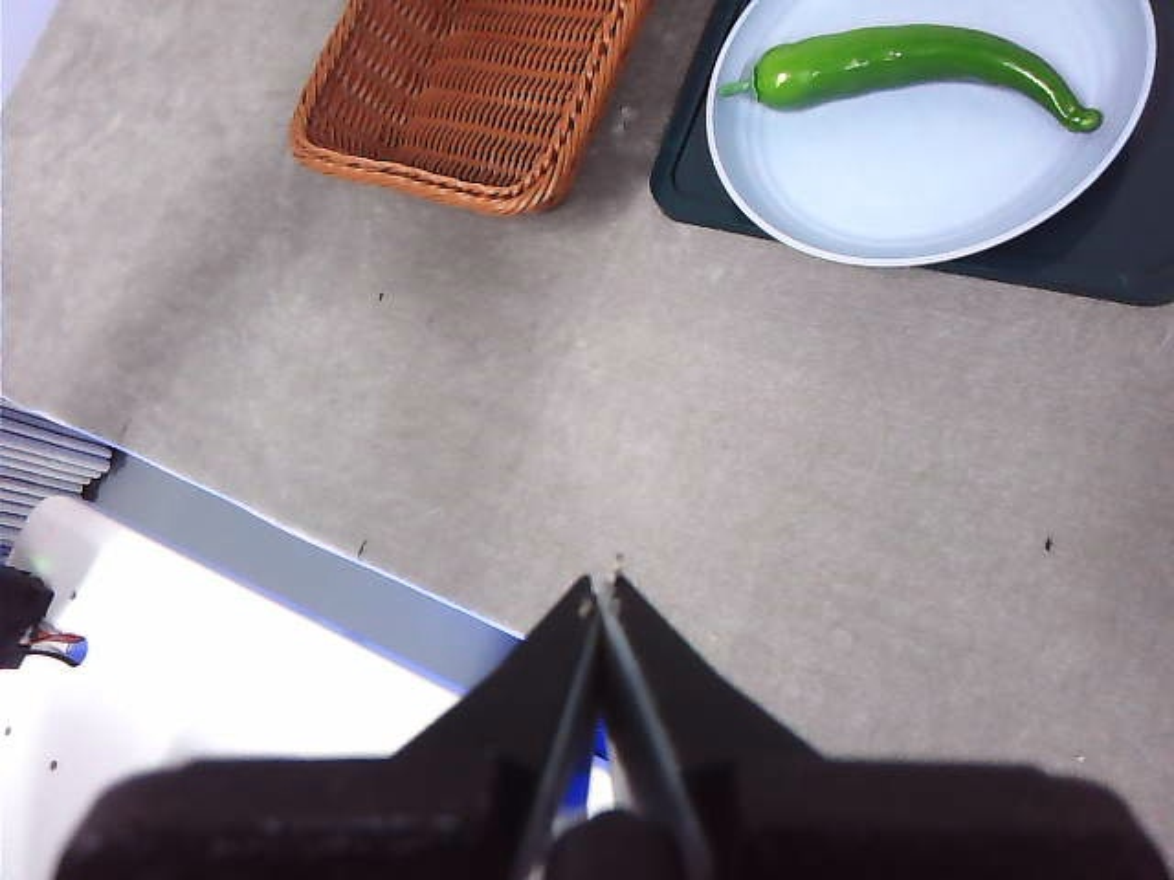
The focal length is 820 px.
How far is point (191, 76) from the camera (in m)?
0.644
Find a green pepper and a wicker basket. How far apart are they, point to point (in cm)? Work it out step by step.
Green pepper: at (853, 63), depth ~ 40.2 cm
Wicker basket: at (454, 101), depth ~ 52.1 cm
Difference across the image ~ 21.7 cm
Depth difference = 52.1 - 40.2 = 11.9 cm
Total distance = sqrt(difference across the image**2 + depth difference**2) = sqrt(21.7**2 + 11.9**2) = 24.7 cm
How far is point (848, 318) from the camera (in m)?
0.406
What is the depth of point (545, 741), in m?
0.082
